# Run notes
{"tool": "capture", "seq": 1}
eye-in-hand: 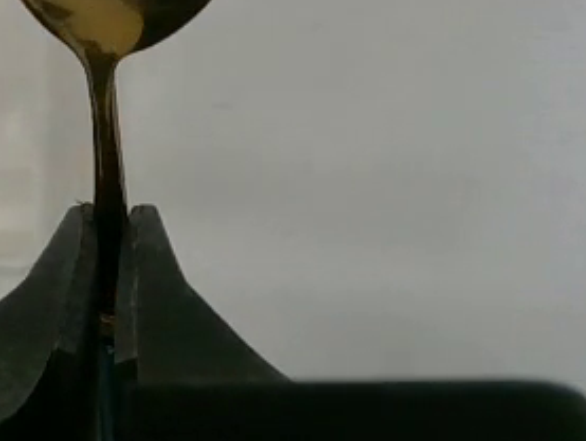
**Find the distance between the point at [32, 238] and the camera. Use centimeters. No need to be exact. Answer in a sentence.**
That's 51 cm.

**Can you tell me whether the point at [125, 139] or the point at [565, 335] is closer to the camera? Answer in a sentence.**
The point at [565, 335] is nearer.

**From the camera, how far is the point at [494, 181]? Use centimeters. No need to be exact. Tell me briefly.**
Somewhere near 42 cm.

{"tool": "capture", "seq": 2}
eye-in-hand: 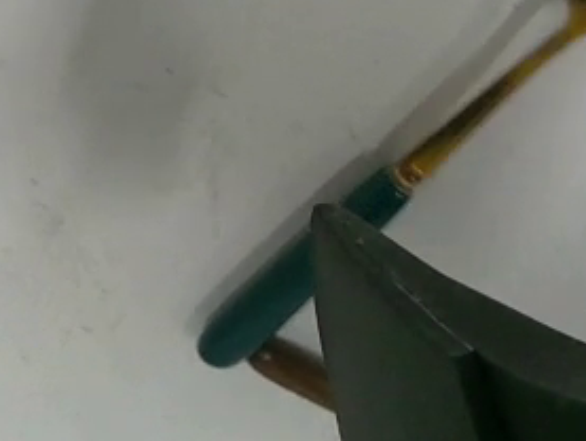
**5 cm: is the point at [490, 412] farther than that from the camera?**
Yes.

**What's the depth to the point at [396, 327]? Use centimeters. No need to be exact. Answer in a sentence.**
I'd estimate 10 cm.

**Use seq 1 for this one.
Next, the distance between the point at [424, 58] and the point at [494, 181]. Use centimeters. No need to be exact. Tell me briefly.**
Close to 7 cm.

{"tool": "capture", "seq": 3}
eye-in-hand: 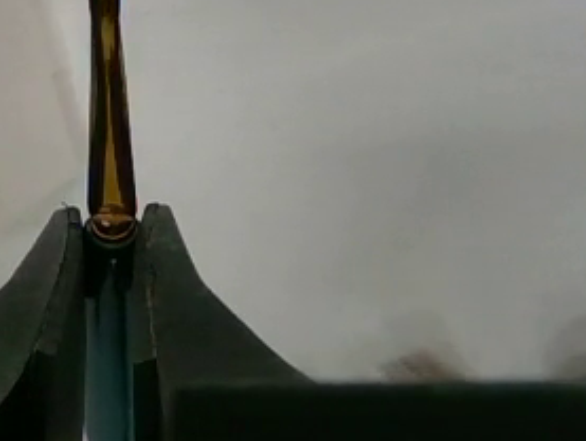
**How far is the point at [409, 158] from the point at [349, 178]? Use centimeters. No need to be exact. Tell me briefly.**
Roughly 3 cm.

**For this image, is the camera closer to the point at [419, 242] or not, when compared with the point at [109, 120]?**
No.

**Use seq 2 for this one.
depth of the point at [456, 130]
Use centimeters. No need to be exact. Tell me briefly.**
Roughly 21 cm.

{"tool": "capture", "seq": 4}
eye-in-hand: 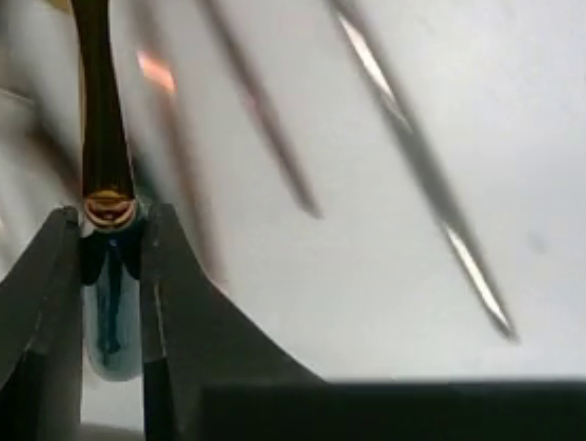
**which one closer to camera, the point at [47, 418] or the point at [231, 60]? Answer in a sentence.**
The point at [47, 418] is closer to the camera.

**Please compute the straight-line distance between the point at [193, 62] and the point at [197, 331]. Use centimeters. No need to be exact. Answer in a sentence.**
They're about 21 cm apart.

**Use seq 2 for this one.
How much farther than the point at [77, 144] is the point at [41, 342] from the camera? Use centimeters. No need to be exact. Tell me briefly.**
Roughly 5 cm.

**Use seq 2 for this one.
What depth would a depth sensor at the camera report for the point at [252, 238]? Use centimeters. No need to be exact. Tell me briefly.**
23 cm or so.

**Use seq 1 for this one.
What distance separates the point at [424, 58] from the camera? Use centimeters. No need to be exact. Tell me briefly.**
Roughly 43 cm.

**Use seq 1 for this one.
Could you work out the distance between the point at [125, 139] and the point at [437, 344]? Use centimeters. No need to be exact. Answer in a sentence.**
My estimate is 20 cm.

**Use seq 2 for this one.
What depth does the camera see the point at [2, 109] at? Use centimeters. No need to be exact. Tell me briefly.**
Close to 21 cm.

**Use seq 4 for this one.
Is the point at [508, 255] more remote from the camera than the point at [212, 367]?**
Yes.

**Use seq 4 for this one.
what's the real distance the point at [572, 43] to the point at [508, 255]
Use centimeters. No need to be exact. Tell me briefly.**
About 8 cm, straight-line.

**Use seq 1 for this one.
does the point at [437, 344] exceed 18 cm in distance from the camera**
Yes.

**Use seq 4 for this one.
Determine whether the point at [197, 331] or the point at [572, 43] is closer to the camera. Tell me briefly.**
the point at [197, 331]

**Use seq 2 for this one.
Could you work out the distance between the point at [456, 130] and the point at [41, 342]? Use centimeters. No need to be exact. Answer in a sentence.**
It's about 14 cm.

